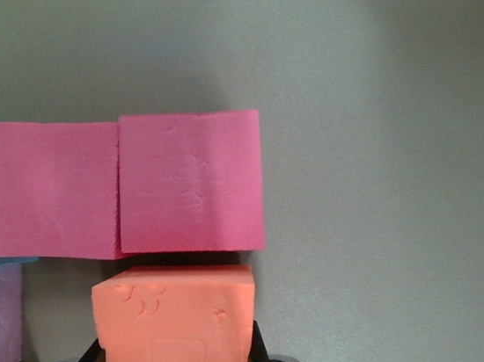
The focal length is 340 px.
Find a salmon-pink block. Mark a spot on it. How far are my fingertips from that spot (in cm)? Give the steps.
Where the fingertips would meet: at (182, 336), depth ~ 16.4 cm
Salmon-pink block: at (176, 325), depth ~ 12.6 cm
Forward = object depth - fingertip depth = 12.6 - 16.4 = -3.8 cm
Right of the fingertips ~ 0.0 cm
Down from the fingertips ~ -1.8 cm
Total distance = sqrt(forward**2 + right**2 + down**2) = sqrt((-3.8)**2 + 0.0**2 + (-1.8)**2) = 4.2 cm
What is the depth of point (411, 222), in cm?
19.5
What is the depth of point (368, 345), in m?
0.192
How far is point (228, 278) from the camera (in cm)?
13.4
